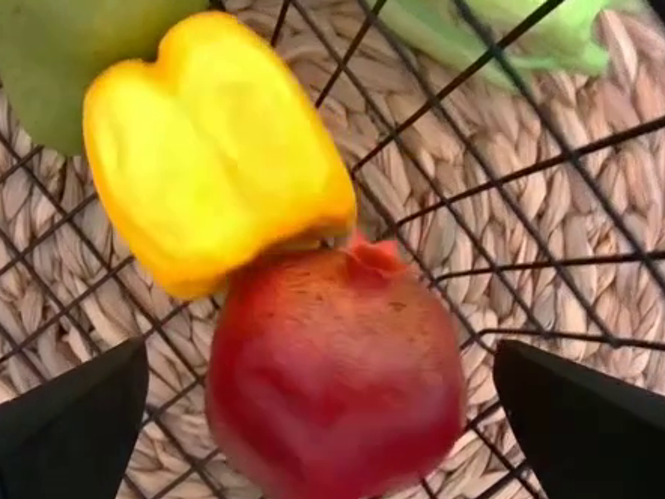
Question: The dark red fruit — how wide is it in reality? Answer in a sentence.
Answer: I'd estimate 6.5 cm.

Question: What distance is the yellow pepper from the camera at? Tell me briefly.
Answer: Roughly 11.7 cm.

